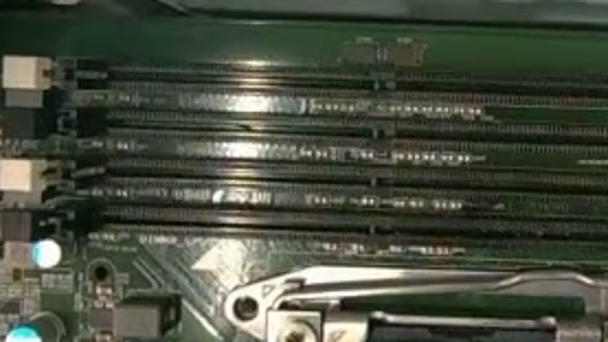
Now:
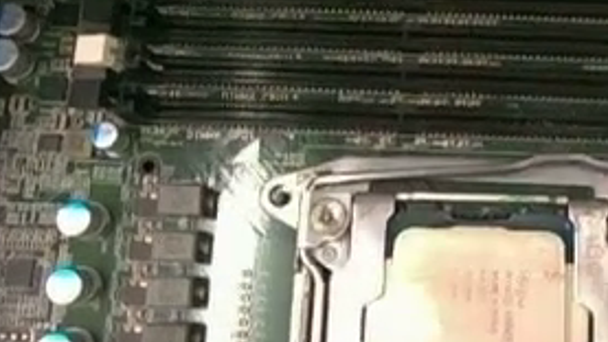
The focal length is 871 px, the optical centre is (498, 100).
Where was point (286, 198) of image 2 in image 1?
[252, 308]
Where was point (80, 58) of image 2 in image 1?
[6, 180]
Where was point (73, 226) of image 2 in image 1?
out of view
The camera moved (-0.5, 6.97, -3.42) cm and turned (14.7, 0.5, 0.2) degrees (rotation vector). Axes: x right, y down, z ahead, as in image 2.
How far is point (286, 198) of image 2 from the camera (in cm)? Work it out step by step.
Same point in image 1: (252, 308)
Lens distortion: small
Corrected for the turn = (252, 308) rotated by (-14.7, -0.5, -0.2) degrees = (219, 568)
Disparity in y = 568 - 198 = 370 px
Pixels from centre = 568 - 100 = 468 px
Depth = (focal length * move down - pixels from centre * move ahead) / disparity = (871 * 6.97 - 468 * (-3.42)) / 370 = (6070.87 - (-1600.56)) / 370 = 7671.43 / 370 = 20.7 cm
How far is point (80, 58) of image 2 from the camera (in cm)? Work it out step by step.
Same point in image 1: (6, 180)
Lens distortion: small
Corrected for the turn = (6, 180) rotated by (-14.7, -0.5, -0.2) degrees = (-33, 419)
Disparity in y = 419 - 58 = 361 px
Pixels from centre = 419 - 100 = 319 px
Depth = (focal length * move down - pixels from centre * move ahead) / disparity = (871 * 6.97 - 319 * (-3.42)) / 361 = (6070.87 - (-1090.98)) / 361 = 7161.85 / 361 = 19.8 cm
